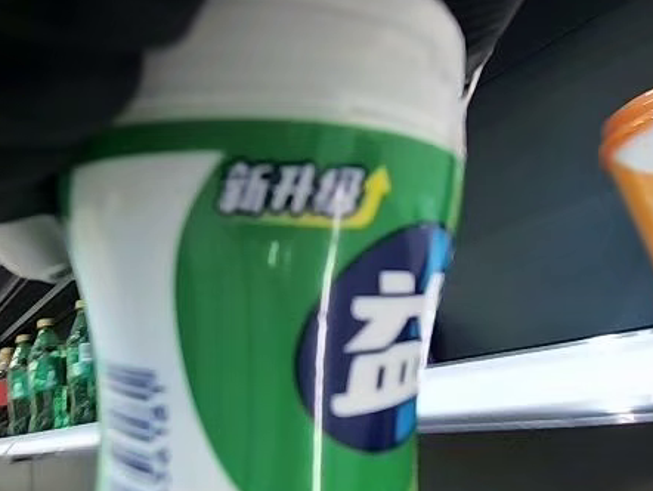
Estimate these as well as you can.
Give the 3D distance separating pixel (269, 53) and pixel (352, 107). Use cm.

Approx. 1.1 cm

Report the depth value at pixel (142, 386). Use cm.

Approx. 5.6 cm

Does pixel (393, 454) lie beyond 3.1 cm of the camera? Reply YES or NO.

YES

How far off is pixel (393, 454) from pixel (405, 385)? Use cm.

Approx. 0.9 cm

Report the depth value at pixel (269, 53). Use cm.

Approx. 5.5 cm

